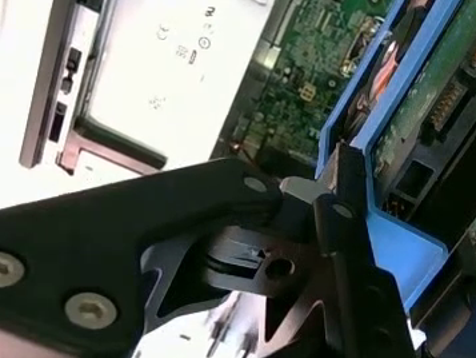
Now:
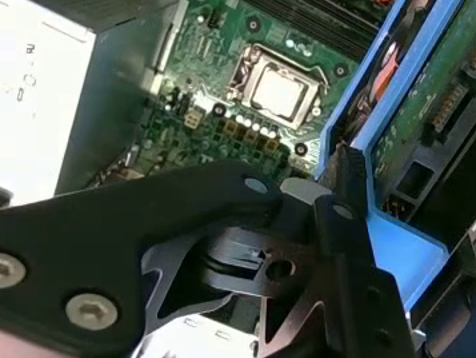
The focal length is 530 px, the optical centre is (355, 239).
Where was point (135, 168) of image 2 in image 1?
[247, 140]
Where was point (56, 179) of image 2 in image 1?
[215, 142]
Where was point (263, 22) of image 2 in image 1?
out of view
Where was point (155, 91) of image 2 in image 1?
[270, 64]
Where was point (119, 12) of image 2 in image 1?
out of view
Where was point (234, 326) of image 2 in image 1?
hidden
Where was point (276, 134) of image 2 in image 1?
hidden
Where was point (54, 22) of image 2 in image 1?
out of view
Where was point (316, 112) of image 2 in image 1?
hidden
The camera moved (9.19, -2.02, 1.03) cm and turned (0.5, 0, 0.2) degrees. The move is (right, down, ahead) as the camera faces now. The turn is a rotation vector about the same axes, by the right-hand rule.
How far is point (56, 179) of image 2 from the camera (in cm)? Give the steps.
Same point in image 1: (215, 142)
Lens distortion: small
With the camera's turn undone = (215, 142) rotated by (-0.5, 0, -0.2) degrees = (215, 147)
Shift in x = 215 - 56 = 159 px
Pixels from centre = 215 - 355 = -140 px
Depth = (focal length · move right - pixels from centre · move ahead) / shift = (530 · 9.19 - (-140) · 1.03) / 159 = (4870.7 - (-144.2)) / 159 = 5014.9 / 159 = 31.5 cm
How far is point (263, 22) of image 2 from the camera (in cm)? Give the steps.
Same point in image 1: out of view, so can't triangulate
Depth ≈ 40.0 cm
